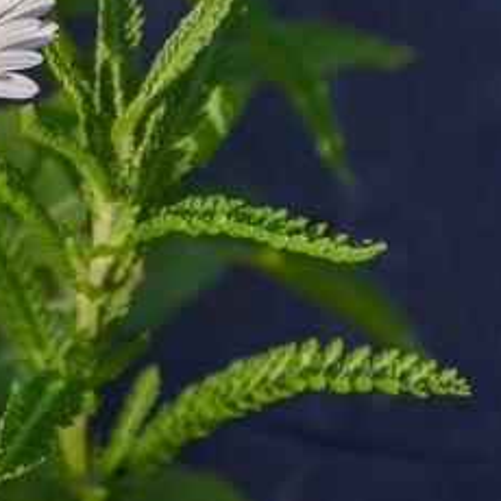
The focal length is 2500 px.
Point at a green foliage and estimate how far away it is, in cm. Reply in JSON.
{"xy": [277, 388], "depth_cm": 37.2}
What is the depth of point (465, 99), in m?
0.620
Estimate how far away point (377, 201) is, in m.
0.596
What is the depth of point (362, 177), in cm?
59.9
